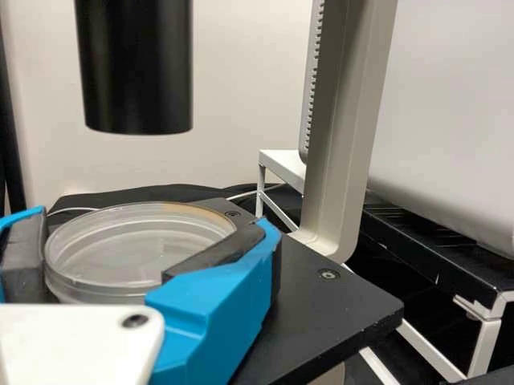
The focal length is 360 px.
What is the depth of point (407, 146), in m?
0.345
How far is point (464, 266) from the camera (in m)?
0.277
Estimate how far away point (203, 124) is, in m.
0.847
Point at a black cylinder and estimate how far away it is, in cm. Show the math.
Location: (137, 72)
Edge pixels: (80, 67), (192, 67)
Size in pixels = 192 − 80 = 112 px
Physical size ≈ 4.3 cm
Distance from the camera = focal length × physical size / size in pixels = 360 × 4.3 / 112 = 13.8 cm
